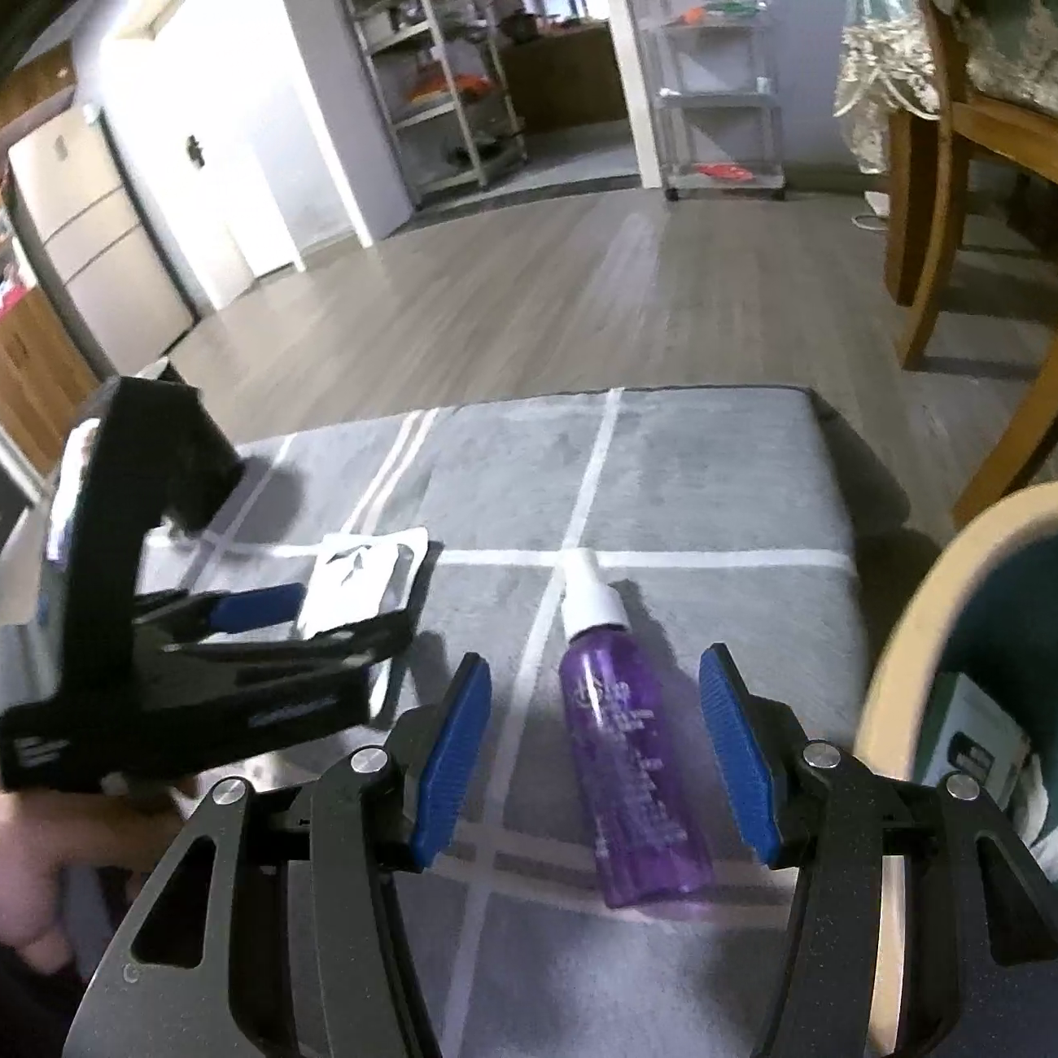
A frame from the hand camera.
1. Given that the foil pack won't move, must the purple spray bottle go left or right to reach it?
Left.
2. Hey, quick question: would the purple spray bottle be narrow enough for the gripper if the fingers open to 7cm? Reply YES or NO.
YES.
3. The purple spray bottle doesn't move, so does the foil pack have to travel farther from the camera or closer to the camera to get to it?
Closer.
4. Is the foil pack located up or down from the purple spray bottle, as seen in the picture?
Up.
